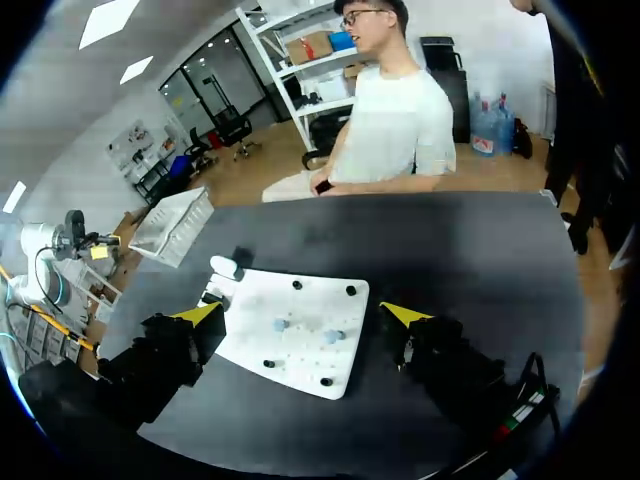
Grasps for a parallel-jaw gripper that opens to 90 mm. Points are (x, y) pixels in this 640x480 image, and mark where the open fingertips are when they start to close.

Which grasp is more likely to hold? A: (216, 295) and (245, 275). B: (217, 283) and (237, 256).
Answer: B

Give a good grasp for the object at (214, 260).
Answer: [[222, 282], [234, 259]]

